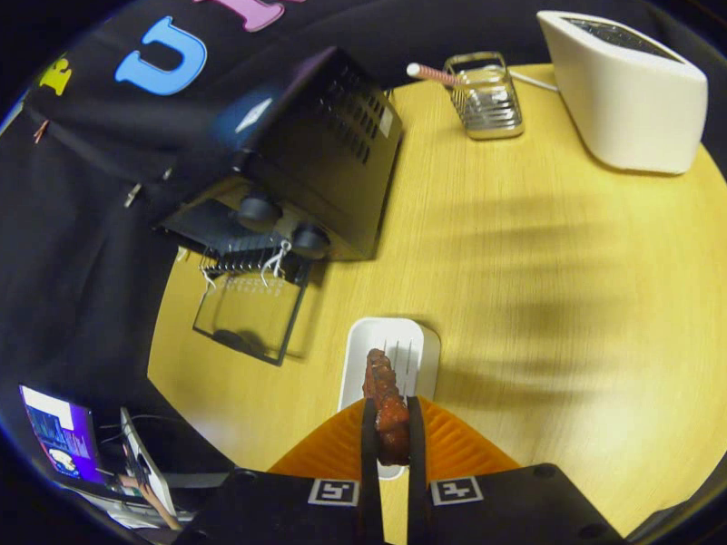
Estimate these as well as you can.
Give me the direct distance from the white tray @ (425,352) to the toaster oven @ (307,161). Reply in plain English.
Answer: The direct distance between the white tray @ (425,352) and the toaster oven @ (307,161) works out to 21.0 centimeters.
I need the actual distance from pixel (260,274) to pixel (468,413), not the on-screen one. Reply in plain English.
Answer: The 3D distance between pixel (260,274) and pixel (468,413) comes to 35.0 centimeters.
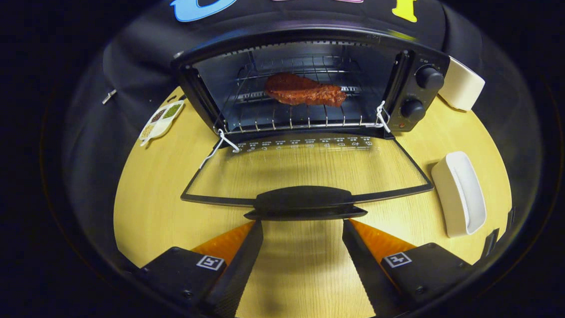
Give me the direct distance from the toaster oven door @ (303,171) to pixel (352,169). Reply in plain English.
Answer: The direct distance between the toaster oven door @ (303,171) and pixel (352,169) works out to 6.9 centimeters.
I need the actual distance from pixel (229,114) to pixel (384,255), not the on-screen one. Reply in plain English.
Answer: The 3D distance between pixel (229,114) and pixel (384,255) comes to 27.1 centimeters.
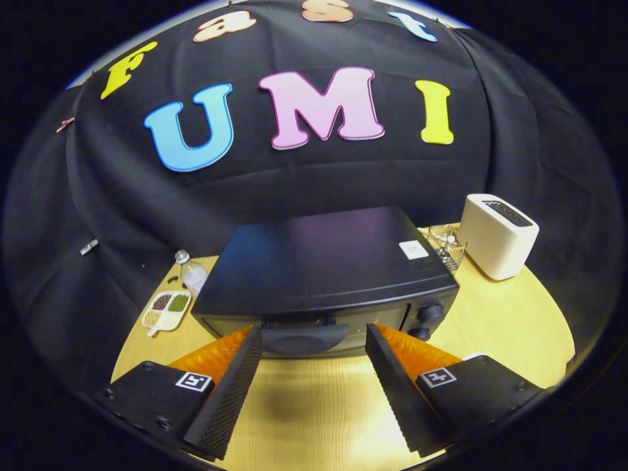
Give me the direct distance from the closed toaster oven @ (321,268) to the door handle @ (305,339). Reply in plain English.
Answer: The direct distance between the closed toaster oven @ (321,268) and the door handle @ (305,339) works out to 9.9 centimeters.
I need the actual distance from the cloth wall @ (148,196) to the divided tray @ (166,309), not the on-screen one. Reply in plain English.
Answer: The 3D distance between the cloth wall @ (148,196) and the divided tray @ (166,309) comes to 50.2 centimeters.
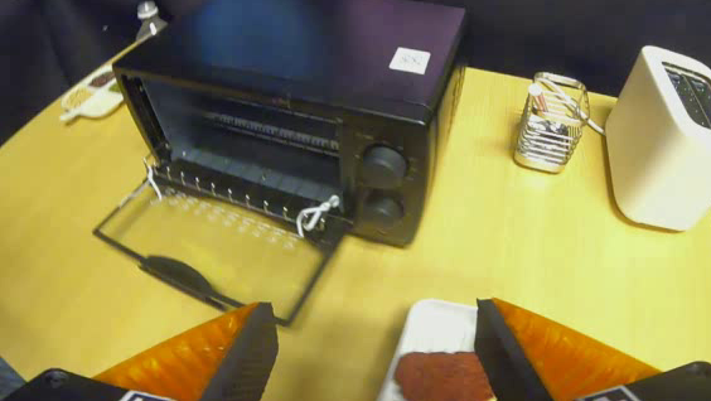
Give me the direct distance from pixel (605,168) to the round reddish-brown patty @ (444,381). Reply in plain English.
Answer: The direct distance between pixel (605,168) and the round reddish-brown patty @ (444,381) works out to 37.0 centimeters.
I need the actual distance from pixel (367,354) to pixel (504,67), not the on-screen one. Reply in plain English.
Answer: The 3D distance between pixel (367,354) and pixel (504,67) comes to 67.4 centimeters.
